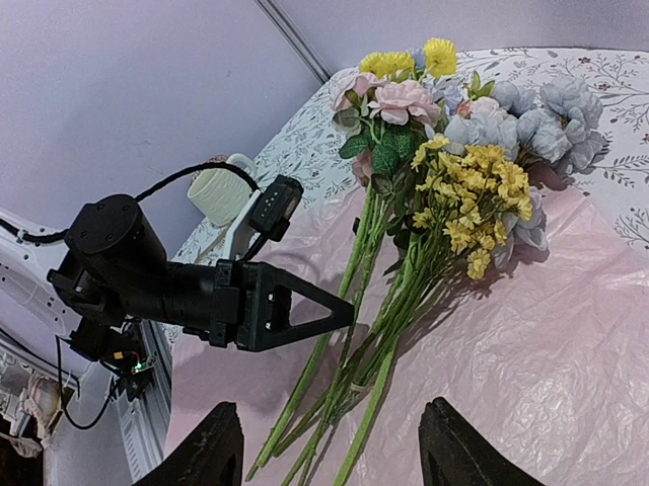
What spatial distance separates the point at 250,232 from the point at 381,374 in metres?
0.157

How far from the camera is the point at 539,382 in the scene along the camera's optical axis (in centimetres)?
19.1

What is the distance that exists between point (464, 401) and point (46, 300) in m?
0.547

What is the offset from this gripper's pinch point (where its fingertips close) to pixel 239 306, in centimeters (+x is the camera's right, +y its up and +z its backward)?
(-6.4, 0.5, -14.9)

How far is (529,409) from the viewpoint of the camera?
0.184 metres

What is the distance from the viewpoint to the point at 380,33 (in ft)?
1.994

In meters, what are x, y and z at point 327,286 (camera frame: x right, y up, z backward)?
(0.001, -0.049, -0.377)

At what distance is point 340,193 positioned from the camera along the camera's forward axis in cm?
46.5

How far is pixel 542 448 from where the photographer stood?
0.537 ft

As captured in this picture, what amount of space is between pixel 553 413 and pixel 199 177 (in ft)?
2.132

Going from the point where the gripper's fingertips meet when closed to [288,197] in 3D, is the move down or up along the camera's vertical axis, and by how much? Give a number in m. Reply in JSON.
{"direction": "up", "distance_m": 0.088}

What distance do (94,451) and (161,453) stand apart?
9.91 inches

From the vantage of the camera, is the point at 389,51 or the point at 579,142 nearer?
the point at 579,142

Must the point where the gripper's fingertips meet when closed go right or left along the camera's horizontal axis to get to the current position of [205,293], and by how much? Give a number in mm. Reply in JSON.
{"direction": "left", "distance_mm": 97}

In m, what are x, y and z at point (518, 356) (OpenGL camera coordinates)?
(0.138, -0.083, -0.212)

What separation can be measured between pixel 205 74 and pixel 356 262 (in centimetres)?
60.6

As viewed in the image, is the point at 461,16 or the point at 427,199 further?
the point at 461,16

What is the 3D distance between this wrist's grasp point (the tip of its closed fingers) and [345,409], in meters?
0.200

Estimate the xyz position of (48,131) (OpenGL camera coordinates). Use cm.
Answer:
(-57.3, 22.7, -52.7)

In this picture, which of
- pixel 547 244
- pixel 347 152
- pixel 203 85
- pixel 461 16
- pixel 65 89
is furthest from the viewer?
pixel 203 85

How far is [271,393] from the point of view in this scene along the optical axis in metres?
0.331

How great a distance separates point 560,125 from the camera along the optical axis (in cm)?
25.0

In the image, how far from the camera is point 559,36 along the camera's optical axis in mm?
363

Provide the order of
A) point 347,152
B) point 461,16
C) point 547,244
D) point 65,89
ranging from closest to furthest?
point 547,244 < point 347,152 < point 461,16 < point 65,89

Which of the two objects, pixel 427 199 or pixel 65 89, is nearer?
pixel 427 199

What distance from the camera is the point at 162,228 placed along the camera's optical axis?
2.404 feet

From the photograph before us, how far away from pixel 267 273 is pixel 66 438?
0.779m
